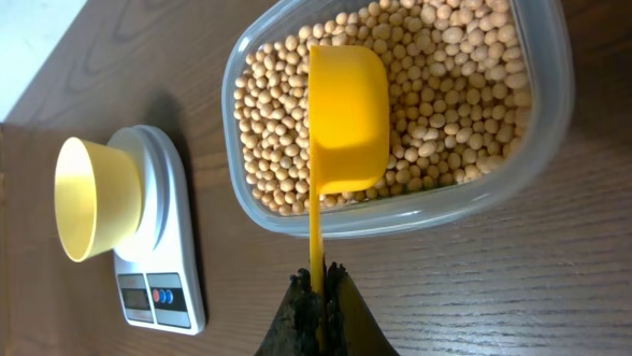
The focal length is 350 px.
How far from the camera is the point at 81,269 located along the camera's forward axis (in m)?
0.546

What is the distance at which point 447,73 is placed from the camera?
0.160 meters

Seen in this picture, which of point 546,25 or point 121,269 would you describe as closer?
point 546,25

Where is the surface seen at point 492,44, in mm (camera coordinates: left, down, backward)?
(-73, -55, -143)

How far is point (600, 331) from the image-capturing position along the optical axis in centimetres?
15.6

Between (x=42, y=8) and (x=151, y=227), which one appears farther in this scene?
(x=42, y=8)

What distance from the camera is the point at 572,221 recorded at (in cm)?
16.2

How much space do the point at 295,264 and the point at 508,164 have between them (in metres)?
0.186

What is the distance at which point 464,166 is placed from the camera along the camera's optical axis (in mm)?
161

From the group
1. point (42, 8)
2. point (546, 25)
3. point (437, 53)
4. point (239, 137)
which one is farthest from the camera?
point (42, 8)

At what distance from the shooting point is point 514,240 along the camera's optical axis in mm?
177

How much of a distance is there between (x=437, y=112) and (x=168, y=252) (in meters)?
0.286

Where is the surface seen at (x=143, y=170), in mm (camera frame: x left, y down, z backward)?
(168, -7, -335)

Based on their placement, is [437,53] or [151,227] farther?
[151,227]

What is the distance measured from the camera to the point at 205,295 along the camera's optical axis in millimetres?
339

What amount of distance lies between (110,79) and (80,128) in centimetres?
13.1

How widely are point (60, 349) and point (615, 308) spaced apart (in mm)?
779

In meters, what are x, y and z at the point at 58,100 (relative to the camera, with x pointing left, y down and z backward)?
(0.463, -0.139, -0.614)

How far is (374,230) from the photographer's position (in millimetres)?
150

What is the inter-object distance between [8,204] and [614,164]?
1.140 metres

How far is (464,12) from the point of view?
14.7 cm

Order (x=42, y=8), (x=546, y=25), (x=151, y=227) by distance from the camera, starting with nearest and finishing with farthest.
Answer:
1. (x=546, y=25)
2. (x=151, y=227)
3. (x=42, y=8)

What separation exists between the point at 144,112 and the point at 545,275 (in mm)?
422
